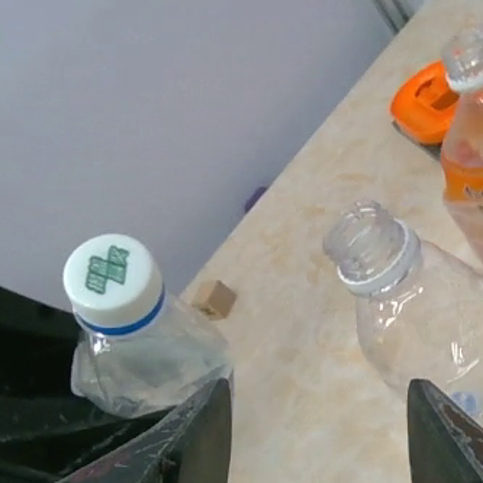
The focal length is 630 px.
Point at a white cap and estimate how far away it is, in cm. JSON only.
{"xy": [112, 276], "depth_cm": 20.1}
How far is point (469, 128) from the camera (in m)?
0.31
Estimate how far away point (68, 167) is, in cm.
71.8
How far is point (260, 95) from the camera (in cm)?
83.5
